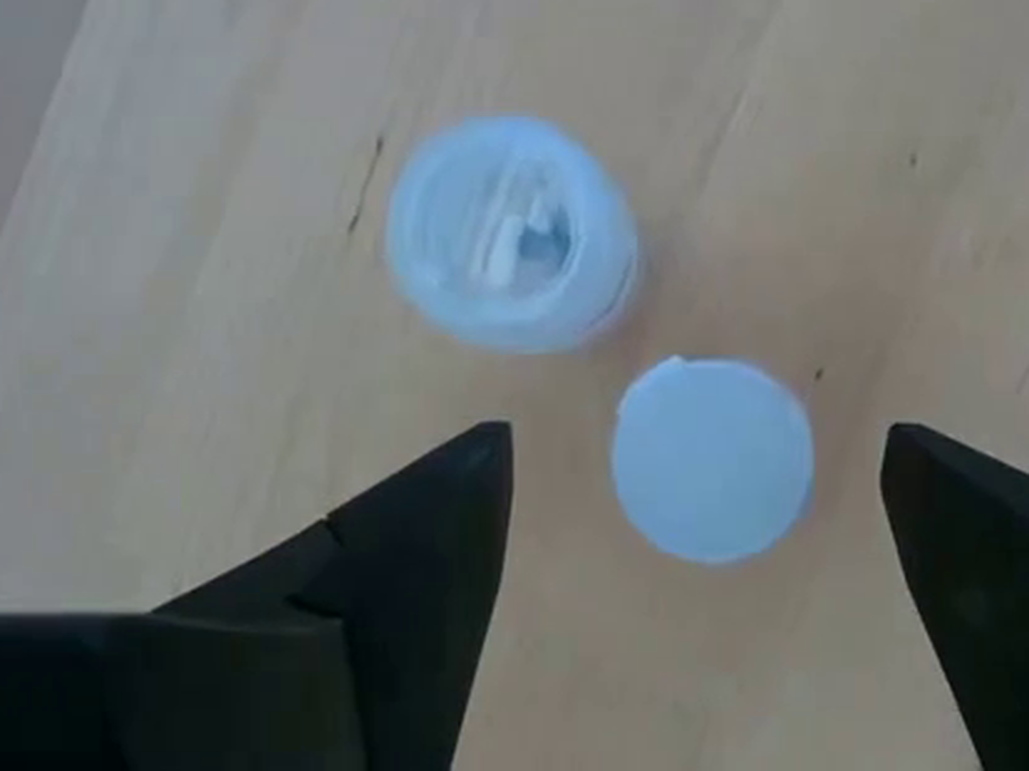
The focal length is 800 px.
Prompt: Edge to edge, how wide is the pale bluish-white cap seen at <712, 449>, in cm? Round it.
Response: 3 cm

